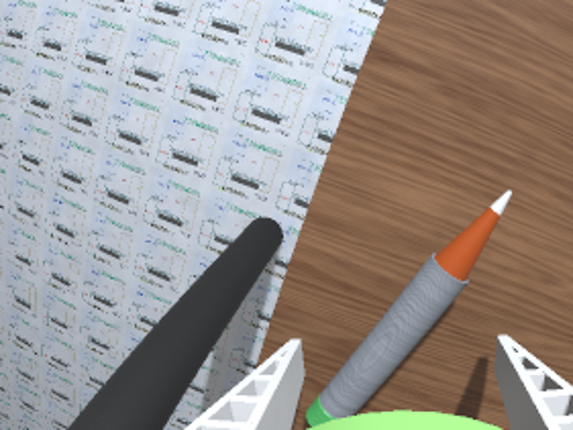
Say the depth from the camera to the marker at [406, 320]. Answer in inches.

approx. 6.3 inches

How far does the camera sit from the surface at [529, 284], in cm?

approx. 16.3 centimeters

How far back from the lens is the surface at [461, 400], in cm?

approx. 18.3 centimeters

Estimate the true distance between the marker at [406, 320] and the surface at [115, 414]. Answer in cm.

approx. 40.9 centimeters

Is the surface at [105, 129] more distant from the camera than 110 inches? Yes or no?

no

